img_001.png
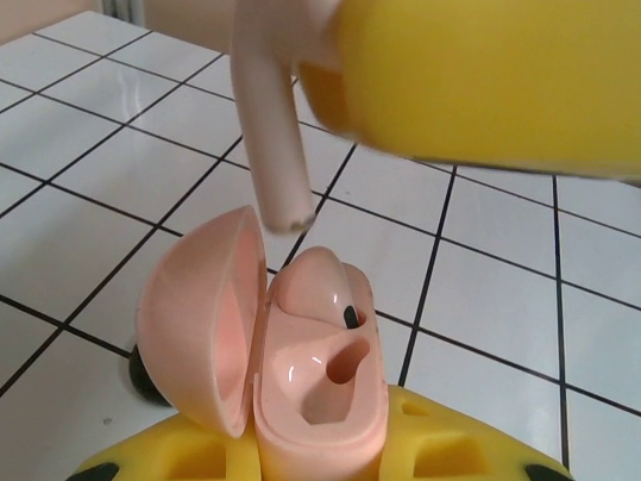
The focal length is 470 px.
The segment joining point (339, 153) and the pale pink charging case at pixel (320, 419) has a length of 402 mm.
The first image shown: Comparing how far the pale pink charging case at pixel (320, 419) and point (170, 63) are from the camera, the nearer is the pale pink charging case at pixel (320, 419).
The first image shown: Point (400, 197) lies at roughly 422 mm from the camera.
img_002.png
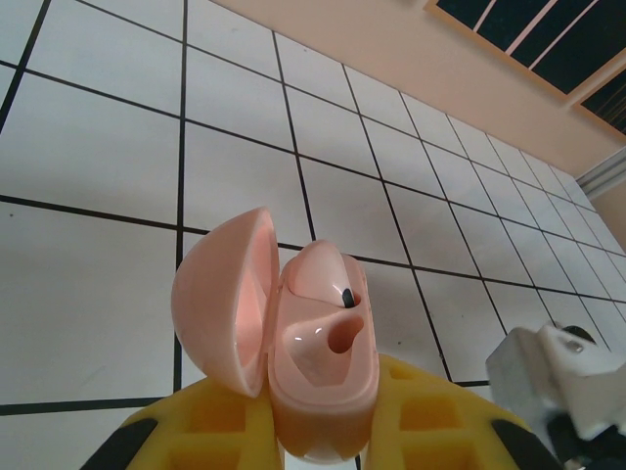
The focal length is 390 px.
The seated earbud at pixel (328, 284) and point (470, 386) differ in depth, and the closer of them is the seated earbud at pixel (328, 284).
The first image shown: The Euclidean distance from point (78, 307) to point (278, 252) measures 139 mm.
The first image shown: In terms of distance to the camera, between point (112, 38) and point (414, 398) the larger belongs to point (112, 38).
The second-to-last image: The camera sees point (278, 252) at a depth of 348 mm.
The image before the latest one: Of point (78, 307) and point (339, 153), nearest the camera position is point (78, 307).
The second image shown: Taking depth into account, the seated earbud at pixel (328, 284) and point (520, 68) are 610 mm apart.
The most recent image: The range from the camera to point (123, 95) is 272 mm.
